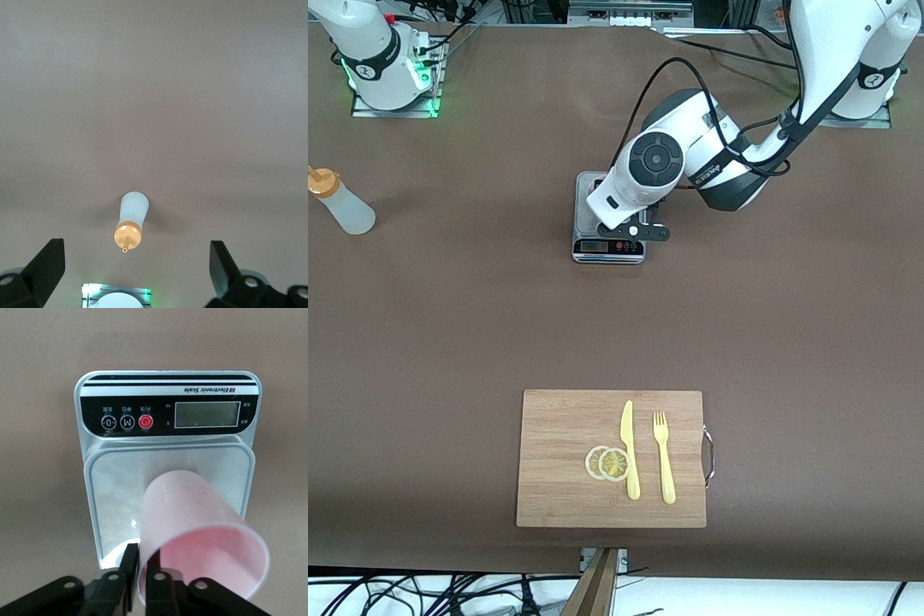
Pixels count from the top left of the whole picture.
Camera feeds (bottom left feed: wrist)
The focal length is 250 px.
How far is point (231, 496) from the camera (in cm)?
23.5
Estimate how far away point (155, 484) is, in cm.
20.9
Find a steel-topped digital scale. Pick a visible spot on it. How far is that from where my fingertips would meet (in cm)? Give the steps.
Where the fingertips would meet: pixel (143, 558), depth ≈ 16.4 cm
Steel-topped digital scale: pixel (170, 446), depth ≈ 20.6 cm
Ahead = object depth − fingertip depth = 20.6 − 16.4 = 4.2 cm
Right of the fingertips ≈ 2.0 cm
Down from the fingertips ≈ -7.7 cm
Distance = √(ahead² + right² + down²) = √(4.2² + 2.0² + (-7.7)²) = 9.0 cm
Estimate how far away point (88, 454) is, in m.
0.207
